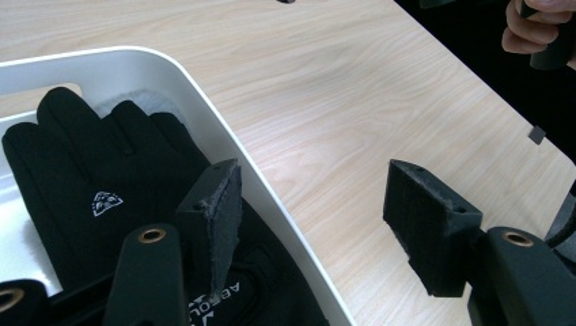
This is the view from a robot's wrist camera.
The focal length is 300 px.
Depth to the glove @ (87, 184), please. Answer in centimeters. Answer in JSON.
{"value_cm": 16.0}

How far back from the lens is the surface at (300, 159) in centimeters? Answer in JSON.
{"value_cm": 32.1}

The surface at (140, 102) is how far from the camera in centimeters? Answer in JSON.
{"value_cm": 22.7}

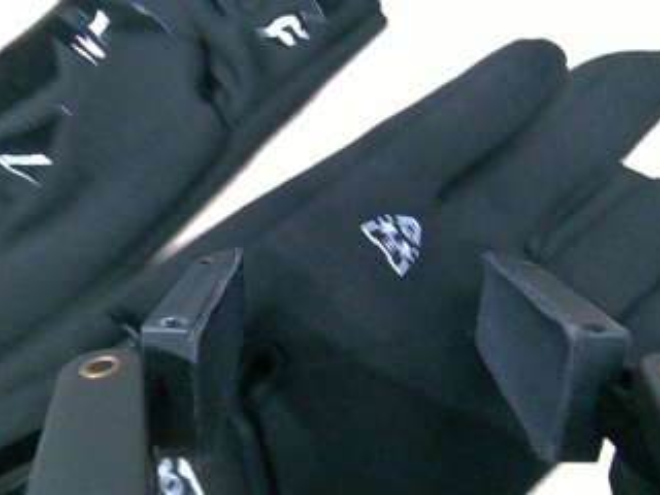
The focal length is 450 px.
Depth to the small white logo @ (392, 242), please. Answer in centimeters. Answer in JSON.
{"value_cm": 10.8}

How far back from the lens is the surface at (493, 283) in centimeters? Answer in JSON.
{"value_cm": 9.1}

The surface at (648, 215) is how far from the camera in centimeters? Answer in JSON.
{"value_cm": 10.9}

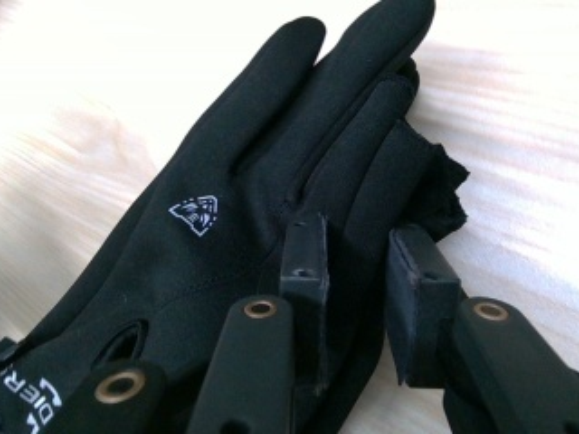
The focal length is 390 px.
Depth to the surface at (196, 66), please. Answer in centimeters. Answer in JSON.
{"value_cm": 20.9}

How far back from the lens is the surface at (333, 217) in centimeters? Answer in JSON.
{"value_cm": 9.7}

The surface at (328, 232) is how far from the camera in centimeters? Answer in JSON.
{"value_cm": 9.6}

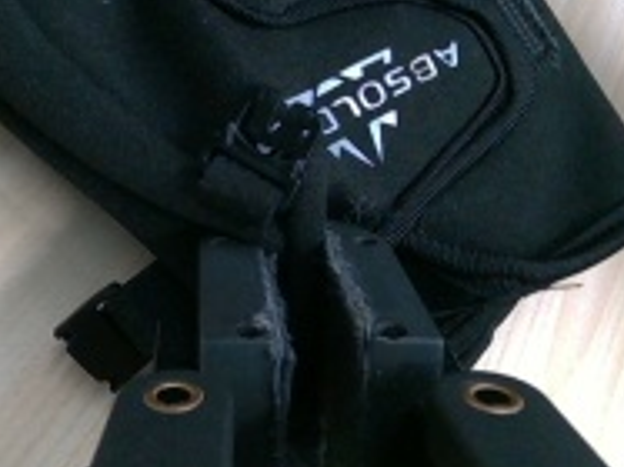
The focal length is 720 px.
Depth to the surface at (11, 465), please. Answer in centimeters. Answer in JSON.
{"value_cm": 10.4}

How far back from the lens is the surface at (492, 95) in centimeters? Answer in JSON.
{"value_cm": 12.0}

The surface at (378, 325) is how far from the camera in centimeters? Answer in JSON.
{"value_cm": 7.0}

